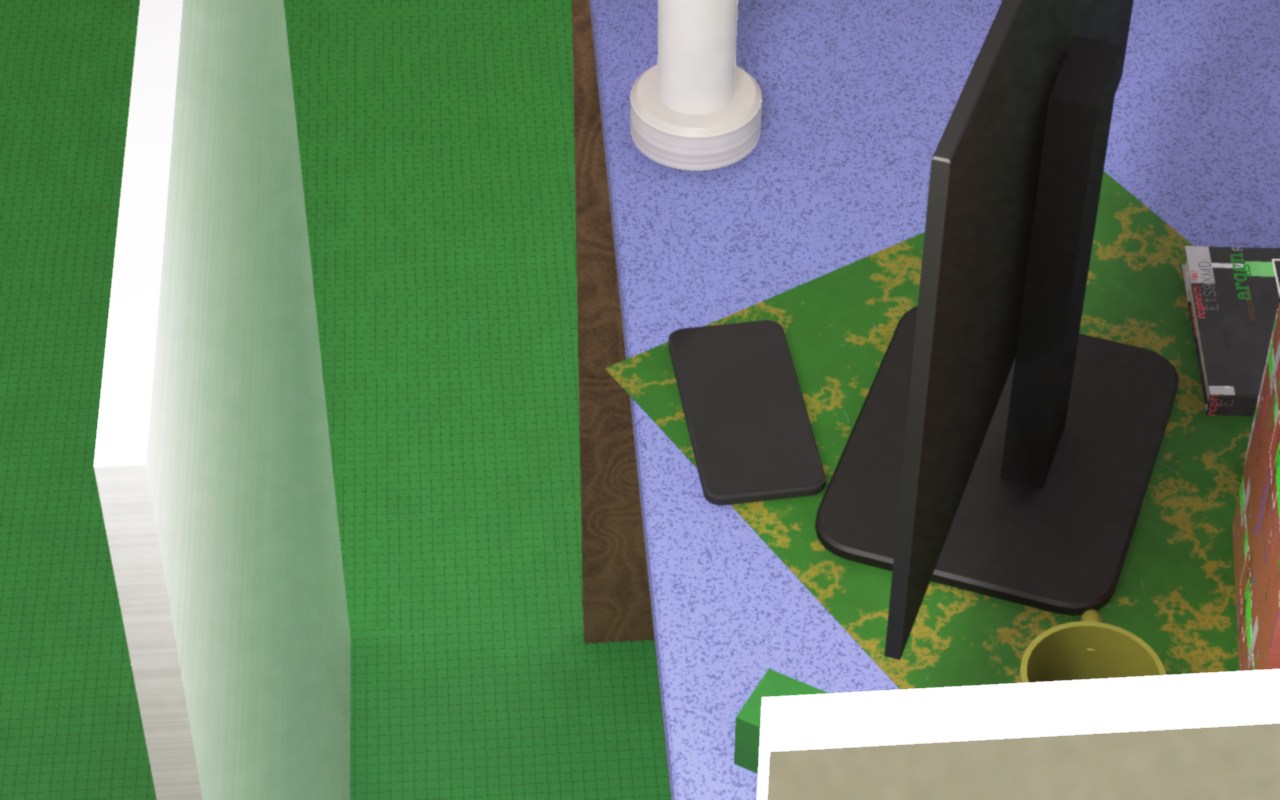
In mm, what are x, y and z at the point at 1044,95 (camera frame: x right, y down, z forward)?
(201, -151, 1373)

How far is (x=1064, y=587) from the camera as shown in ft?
4.941

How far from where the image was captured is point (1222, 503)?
1.567 meters

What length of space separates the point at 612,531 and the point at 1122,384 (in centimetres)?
83.7

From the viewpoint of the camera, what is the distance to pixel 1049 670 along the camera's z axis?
137.3 centimetres

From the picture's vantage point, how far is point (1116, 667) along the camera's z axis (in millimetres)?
1369

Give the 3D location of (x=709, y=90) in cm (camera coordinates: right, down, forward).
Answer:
(4.4, -19.7, 175.8)

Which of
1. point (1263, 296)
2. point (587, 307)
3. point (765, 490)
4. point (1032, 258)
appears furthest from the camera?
point (587, 307)

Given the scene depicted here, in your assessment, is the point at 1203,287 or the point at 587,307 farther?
the point at 587,307

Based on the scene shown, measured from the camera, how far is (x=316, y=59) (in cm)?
312.6

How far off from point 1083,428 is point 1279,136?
1.081ft

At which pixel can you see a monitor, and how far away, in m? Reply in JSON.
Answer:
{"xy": [989, 312], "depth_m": 1.368}

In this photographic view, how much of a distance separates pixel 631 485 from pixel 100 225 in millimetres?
832

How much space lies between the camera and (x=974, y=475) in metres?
1.568

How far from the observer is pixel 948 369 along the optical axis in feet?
4.192

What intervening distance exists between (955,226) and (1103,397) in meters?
0.447

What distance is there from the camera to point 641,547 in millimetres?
2409

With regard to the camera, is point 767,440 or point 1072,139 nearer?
point 1072,139
